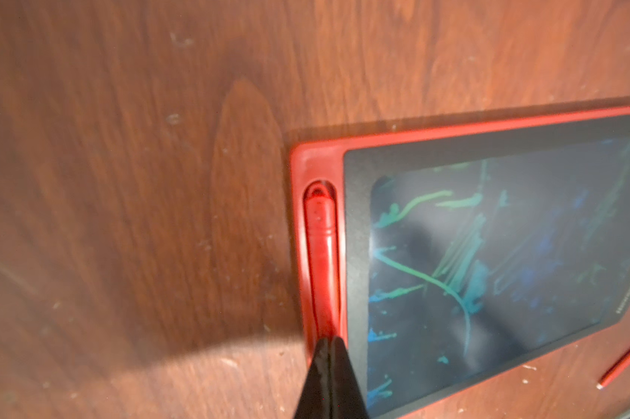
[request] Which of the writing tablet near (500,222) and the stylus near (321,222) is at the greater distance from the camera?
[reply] The farther one is the writing tablet.
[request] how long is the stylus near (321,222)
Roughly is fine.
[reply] 5 centimeters.
